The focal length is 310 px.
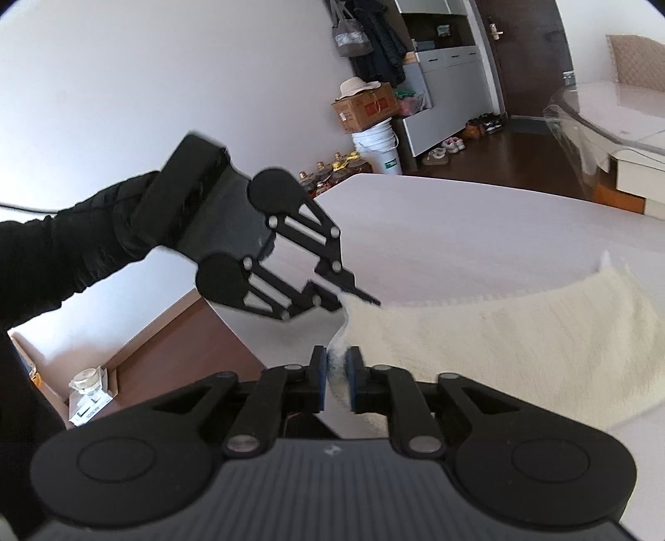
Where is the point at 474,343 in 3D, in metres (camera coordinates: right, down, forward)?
(0.093, 0.041, 0.187)

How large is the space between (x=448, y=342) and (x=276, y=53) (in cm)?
210.9

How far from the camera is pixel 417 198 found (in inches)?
17.47

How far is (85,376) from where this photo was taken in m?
1.351

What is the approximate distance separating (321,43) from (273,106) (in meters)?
0.653

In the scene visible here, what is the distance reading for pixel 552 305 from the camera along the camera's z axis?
18.1 centimetres

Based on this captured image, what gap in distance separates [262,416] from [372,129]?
6.982 feet

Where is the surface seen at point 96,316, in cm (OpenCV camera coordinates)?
(-144.7, 21.1, 145.7)

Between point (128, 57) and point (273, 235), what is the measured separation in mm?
1817

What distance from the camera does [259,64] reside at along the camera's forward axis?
1545 mm

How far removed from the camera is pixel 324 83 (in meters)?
1.847

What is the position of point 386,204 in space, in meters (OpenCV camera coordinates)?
(0.080, -0.118, 0.460)

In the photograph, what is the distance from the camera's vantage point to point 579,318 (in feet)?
0.528

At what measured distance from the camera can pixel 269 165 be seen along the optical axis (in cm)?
181.8

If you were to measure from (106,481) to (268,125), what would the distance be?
2.008m

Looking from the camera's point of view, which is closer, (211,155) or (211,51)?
(211,155)

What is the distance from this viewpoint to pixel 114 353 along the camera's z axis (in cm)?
157.4

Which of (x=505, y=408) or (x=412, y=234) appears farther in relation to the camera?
(x=412, y=234)

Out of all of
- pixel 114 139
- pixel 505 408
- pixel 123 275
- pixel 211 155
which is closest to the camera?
pixel 505 408

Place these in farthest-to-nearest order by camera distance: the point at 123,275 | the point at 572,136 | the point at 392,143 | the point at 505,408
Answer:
the point at 392,143 > the point at 123,275 > the point at 572,136 > the point at 505,408

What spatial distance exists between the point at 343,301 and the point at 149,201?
16.1 cm

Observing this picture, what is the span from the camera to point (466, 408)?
0.067 metres
